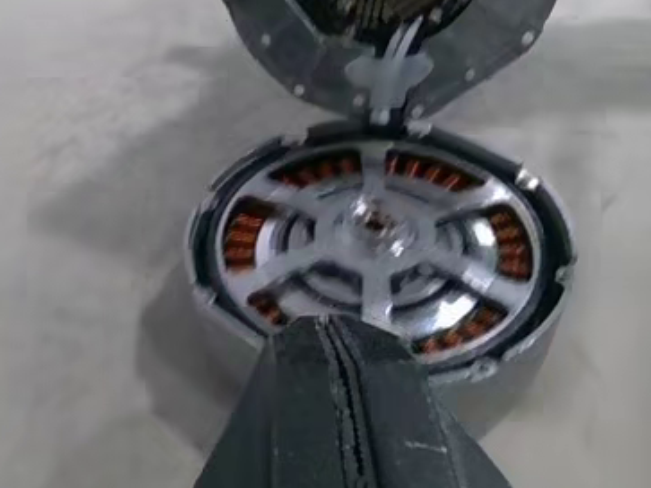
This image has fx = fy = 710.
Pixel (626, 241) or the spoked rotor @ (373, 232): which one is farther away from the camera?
pixel (626, 241)

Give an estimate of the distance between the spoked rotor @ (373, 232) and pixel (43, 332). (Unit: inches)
3.7

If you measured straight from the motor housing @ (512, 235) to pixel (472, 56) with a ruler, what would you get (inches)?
2.2

